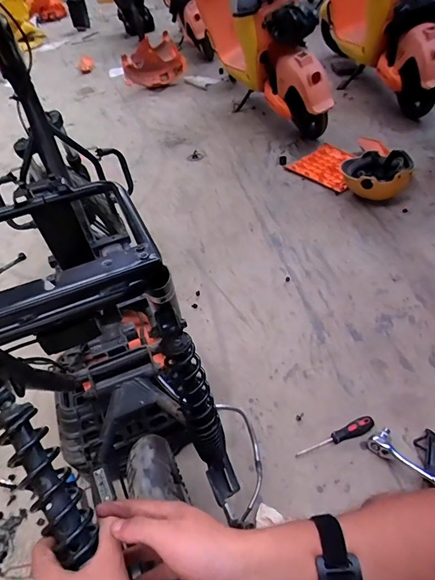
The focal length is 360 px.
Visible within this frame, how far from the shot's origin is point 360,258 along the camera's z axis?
1285mm

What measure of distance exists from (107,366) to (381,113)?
86.62 inches

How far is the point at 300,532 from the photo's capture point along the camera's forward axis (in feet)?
1.026

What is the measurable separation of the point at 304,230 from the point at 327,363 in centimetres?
59.7

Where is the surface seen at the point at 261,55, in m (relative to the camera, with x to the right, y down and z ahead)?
(0.220, -1.168, 1.789)

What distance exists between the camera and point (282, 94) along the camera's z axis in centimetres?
187.6

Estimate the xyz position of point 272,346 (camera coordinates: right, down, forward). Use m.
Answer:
(0.163, 0.168, 1.063)

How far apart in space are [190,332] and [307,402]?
0.402 metres

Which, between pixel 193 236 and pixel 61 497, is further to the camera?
pixel 193 236

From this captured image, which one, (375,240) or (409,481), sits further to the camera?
(375,240)

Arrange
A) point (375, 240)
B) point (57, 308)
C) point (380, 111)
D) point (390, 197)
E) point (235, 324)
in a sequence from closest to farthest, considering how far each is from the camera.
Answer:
point (57, 308) → point (235, 324) → point (375, 240) → point (390, 197) → point (380, 111)

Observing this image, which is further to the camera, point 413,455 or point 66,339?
point 413,455

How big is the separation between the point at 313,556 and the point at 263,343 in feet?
2.565

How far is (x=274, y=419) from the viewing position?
909 millimetres

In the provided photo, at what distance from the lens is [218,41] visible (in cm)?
228.2

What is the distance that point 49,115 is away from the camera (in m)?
0.972

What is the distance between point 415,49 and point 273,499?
7.280 feet

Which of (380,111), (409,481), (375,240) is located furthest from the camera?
(380,111)

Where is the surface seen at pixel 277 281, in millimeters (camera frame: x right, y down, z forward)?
(203, -29, 1228)

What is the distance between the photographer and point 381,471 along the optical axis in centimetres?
79.7

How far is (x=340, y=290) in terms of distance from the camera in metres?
1.185

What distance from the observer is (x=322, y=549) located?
0.992 feet

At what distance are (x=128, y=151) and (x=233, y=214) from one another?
81.1cm
